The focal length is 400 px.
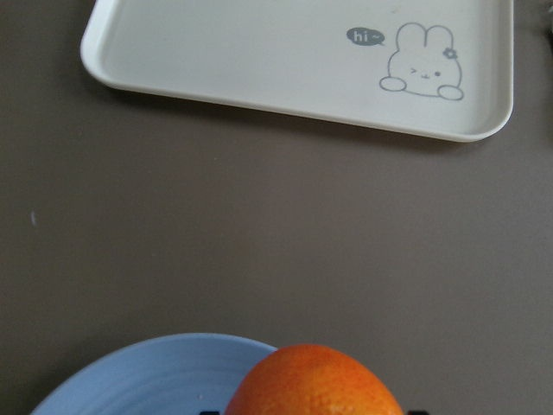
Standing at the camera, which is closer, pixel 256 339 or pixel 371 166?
pixel 256 339

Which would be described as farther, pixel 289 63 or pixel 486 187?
pixel 289 63

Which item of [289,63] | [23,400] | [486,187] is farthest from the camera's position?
[289,63]

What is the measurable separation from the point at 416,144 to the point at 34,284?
0.886ft

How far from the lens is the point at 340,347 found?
0.799 ft

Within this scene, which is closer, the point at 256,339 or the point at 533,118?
the point at 256,339

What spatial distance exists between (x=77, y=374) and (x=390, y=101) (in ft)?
0.85

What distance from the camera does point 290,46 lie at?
11.79 inches

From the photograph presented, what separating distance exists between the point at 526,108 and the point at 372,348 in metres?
0.20

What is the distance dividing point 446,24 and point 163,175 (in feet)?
0.79

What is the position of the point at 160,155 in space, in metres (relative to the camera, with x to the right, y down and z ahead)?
(-0.082, -0.036, 0.279)

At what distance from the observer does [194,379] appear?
22.8 cm

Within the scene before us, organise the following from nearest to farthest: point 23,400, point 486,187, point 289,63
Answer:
point 23,400
point 486,187
point 289,63

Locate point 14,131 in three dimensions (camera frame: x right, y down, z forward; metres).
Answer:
(-0.188, -0.053, 0.284)

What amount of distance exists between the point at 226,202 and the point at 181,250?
43 millimetres

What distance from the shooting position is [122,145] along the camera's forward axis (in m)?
0.28

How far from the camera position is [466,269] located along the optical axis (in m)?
0.26

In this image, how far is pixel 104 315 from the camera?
0.25m

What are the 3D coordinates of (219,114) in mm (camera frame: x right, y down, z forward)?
(-42, -66, 287)

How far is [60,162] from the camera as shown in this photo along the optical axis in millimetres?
278

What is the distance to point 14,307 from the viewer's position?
251mm

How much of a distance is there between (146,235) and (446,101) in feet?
0.75

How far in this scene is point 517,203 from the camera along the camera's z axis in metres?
0.27
